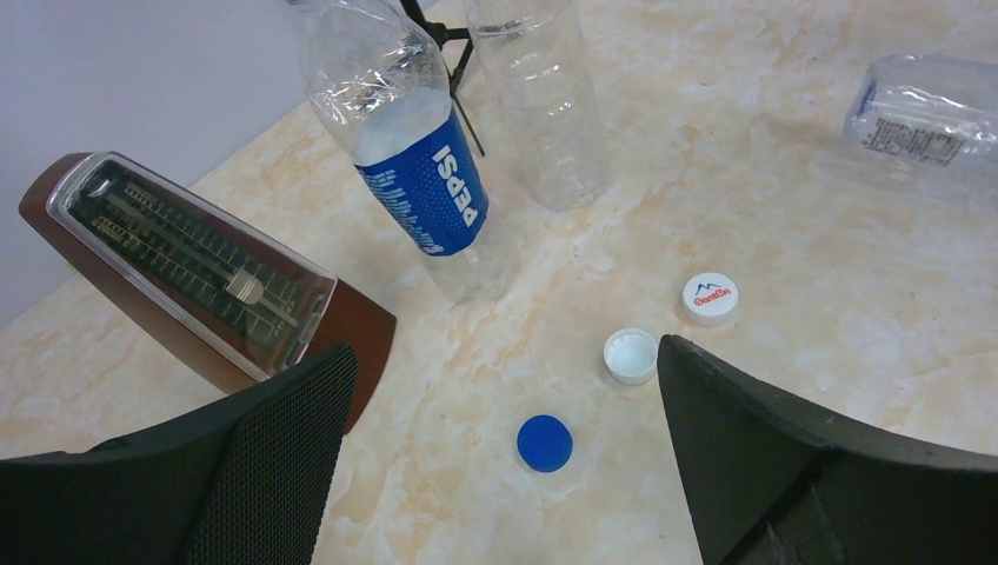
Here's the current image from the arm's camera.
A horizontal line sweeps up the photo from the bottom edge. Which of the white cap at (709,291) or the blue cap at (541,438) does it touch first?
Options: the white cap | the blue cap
the blue cap
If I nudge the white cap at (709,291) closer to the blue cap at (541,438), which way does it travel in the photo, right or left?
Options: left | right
left
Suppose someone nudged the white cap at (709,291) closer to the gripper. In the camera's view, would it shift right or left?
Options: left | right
left
